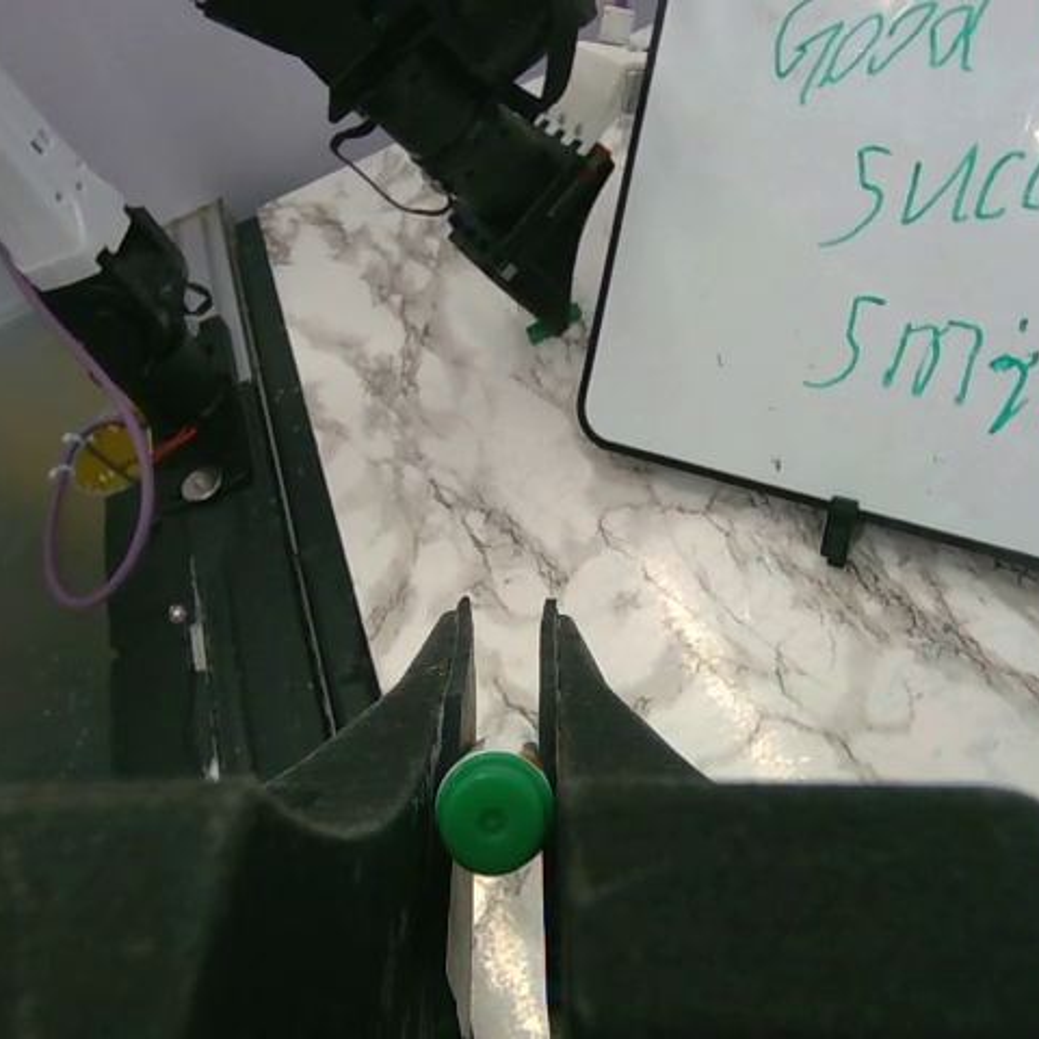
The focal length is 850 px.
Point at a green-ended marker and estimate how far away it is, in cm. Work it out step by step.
Location: (492, 795)
Opposite edges: (441, 828), (548, 787)
Size in pixels = sqrt((548 - 441)**2 + (828 - 787)**2) = 115 px
Physical size ~ 1.0 cm
Depth = focal length * physical size / size in pixels = 850 * 1.0 / 115 = 7.4 cm
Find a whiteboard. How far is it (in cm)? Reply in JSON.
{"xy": [921, 271], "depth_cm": 38.9}
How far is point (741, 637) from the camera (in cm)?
42.6
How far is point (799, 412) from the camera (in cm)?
42.2
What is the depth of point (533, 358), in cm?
58.0
